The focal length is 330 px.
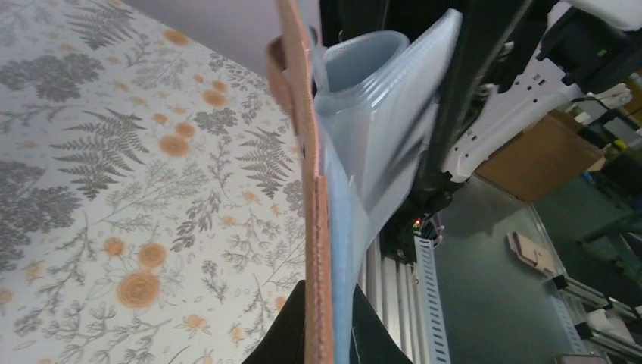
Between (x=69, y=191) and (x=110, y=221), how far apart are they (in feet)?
0.185

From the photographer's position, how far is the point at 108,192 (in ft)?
1.271

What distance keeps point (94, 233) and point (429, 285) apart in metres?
0.487

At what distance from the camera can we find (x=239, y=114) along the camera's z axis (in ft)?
1.944

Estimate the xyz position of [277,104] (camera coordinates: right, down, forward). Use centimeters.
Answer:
(-9.2, -15.7, 67.0)

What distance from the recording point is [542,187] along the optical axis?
93.2 cm

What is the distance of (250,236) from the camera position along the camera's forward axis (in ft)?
1.462

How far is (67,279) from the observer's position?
31.4cm

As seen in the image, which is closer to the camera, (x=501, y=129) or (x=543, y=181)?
(x=501, y=129)

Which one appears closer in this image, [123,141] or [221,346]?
[221,346]

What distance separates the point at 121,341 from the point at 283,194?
284 mm

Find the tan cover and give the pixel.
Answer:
(312, 189)

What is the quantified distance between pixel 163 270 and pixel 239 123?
0.295m

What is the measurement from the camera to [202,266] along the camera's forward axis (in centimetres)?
38.8

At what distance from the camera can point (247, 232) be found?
1.468 feet

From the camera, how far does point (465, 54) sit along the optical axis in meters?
0.113

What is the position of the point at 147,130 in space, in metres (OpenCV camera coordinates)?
(-0.253, -0.074, 0.471)

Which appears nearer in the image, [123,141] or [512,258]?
[123,141]
